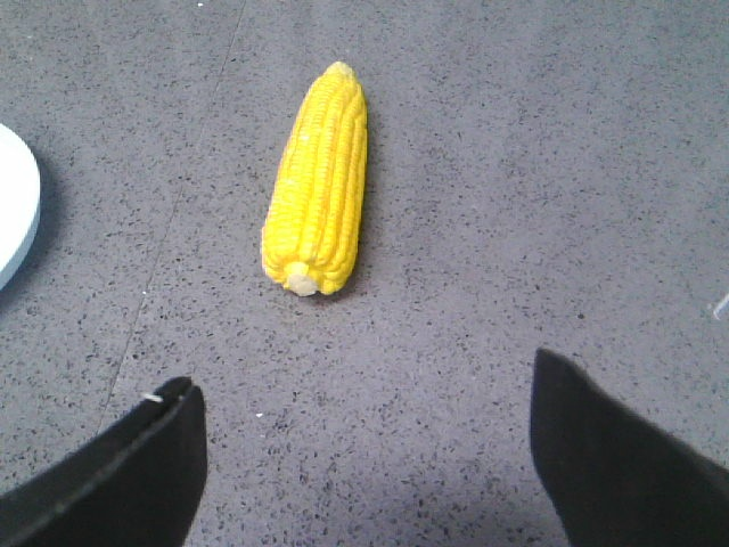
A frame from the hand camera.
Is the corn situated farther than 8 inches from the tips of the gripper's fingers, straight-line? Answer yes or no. no
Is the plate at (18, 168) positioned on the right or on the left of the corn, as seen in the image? left
